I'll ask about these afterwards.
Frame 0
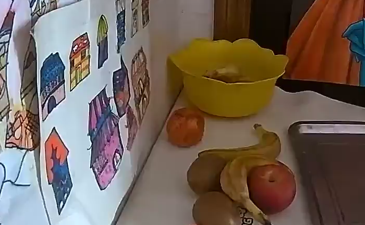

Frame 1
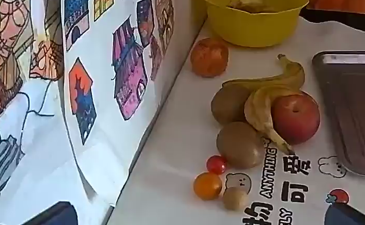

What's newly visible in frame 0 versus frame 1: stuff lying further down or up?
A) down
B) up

B

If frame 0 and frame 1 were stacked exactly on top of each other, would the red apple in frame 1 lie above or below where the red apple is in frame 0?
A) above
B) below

A

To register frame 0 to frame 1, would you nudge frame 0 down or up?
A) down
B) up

B

